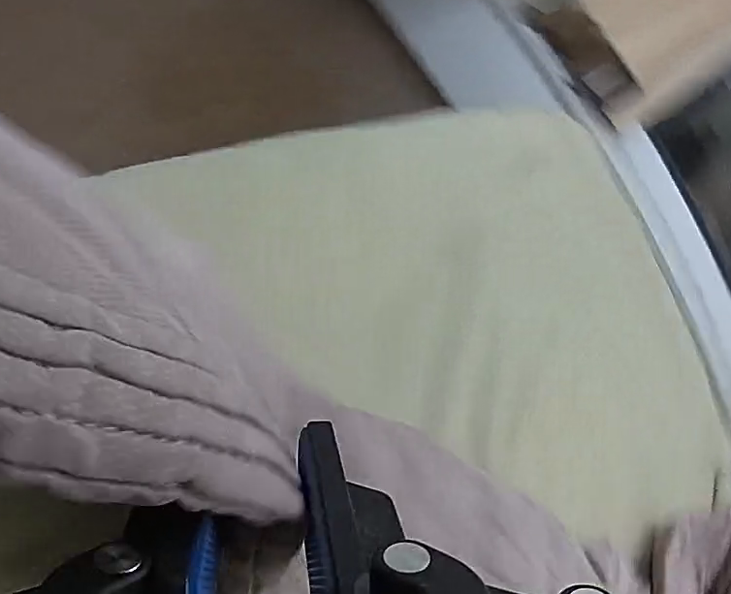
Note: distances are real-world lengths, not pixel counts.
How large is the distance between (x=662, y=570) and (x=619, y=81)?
8.722 feet

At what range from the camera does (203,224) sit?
9.20 inches

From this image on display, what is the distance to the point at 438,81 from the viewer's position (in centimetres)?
231.4

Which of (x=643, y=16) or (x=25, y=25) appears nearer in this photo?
(x=25, y=25)

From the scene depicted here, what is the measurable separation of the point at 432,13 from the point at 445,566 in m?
2.466

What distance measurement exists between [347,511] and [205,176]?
0.188m

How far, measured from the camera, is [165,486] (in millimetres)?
87

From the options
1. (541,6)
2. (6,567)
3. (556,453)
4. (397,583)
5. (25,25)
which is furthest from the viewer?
(541,6)

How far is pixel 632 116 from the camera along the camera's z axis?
2602 millimetres

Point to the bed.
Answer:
(474, 269)

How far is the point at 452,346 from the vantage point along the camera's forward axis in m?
0.334

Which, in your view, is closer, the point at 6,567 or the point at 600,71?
the point at 6,567

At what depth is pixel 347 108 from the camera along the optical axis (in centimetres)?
168.8

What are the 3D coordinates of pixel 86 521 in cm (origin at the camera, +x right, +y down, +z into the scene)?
(-7.6, 6.4, 14.7)

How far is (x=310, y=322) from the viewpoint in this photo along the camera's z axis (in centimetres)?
25.5

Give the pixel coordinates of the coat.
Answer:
(10, 328)

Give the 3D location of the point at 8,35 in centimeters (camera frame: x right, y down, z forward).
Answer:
(-65.6, -50.5, 91.0)

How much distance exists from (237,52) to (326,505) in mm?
1504

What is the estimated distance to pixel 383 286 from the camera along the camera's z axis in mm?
309
